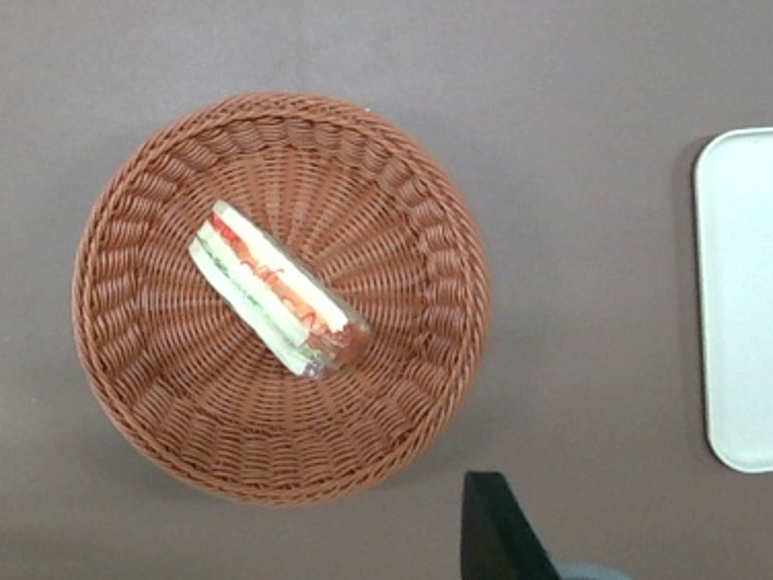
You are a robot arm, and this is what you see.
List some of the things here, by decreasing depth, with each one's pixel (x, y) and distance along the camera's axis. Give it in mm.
1. brown wicker basket: [362, 202]; 598 mm
2. plastic wrapped bread: [311, 330]; 491 mm

